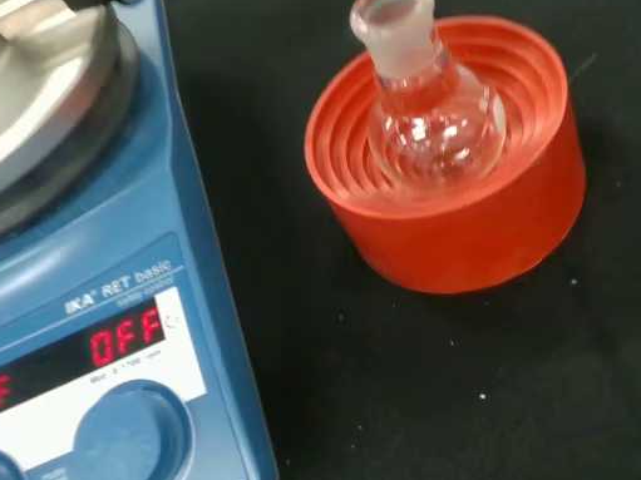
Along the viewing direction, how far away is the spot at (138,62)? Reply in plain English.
333 mm or so.

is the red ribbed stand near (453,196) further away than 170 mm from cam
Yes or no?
yes

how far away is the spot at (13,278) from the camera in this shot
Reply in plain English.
290 mm, roughly.

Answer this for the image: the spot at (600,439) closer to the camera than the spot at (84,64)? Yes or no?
yes

